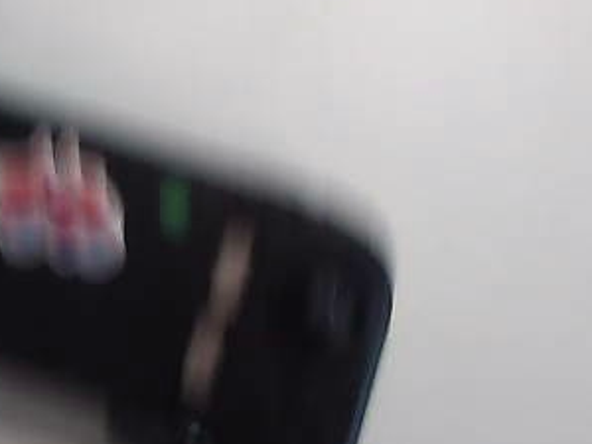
Please compute the straight-line distance between pixel 156,368 and pixel 129,441.
1) 30 millimeters
2) 45 millimeters
2) 45 millimeters
Roughly how far is pixel 354,391 from pixel 466,263 in the actual scene?
1) 70 millimeters
2) 119 millimeters
3) 41 millimeters
1) 70 millimeters
Which is farther from the spot the photo was taken from, pixel 354,391 or pixel 40,425?
1) pixel 354,391
2) pixel 40,425
2) pixel 40,425
How far away from the viewer does pixel 478,245 sit?
1) 150 millimeters
2) 627 millimeters
3) 307 millimeters
3) 307 millimeters
